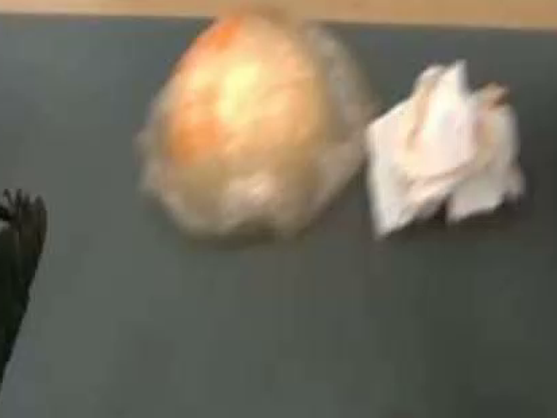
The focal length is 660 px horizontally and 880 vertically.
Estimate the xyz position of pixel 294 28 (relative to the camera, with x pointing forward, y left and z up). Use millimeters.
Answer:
(290, -7, 59)

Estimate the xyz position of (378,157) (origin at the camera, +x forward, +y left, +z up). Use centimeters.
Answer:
(28.3, -4.3, 1.7)

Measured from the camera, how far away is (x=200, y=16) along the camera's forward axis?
18.05 inches

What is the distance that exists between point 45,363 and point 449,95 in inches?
7.19

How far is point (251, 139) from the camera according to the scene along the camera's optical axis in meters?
0.271

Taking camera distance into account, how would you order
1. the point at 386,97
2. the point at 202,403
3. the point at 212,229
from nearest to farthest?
the point at 202,403 → the point at 212,229 → the point at 386,97

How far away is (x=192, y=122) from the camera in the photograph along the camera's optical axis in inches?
11.04

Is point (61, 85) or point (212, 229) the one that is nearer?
point (212, 229)

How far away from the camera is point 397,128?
284 millimetres

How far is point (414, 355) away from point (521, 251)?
61 mm

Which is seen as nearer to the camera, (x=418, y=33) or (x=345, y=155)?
(x=345, y=155)

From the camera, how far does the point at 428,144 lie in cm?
27.0

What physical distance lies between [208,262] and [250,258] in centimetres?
1.8

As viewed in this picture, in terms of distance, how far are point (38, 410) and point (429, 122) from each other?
0.177 metres

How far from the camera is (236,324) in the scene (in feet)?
0.846

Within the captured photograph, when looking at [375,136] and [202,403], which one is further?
[375,136]

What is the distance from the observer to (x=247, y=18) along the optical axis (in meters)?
0.287

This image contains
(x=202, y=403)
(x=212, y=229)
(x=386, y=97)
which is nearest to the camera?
(x=202, y=403)

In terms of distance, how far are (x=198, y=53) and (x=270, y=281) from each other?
0.082m

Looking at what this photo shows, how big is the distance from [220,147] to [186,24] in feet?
0.627

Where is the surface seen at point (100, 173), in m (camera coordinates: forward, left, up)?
(0.336, 0.091, 0.014)

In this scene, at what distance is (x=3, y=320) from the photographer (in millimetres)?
102

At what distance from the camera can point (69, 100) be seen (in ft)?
1.290
